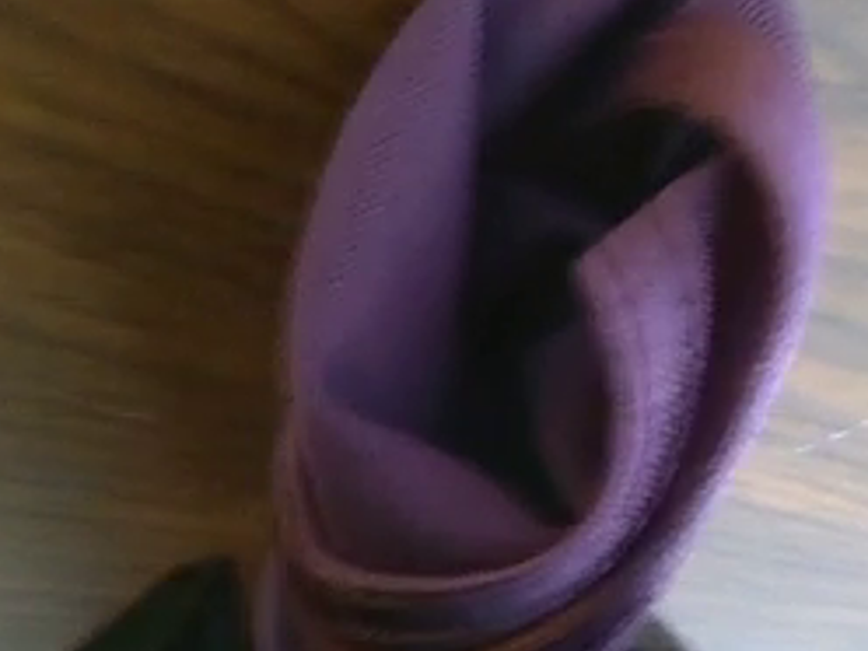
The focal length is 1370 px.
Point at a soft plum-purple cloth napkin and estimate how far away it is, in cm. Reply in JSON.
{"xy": [561, 243], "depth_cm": 10.5}
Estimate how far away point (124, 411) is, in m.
0.14
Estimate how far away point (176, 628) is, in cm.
11.9
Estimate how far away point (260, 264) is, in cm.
12.5
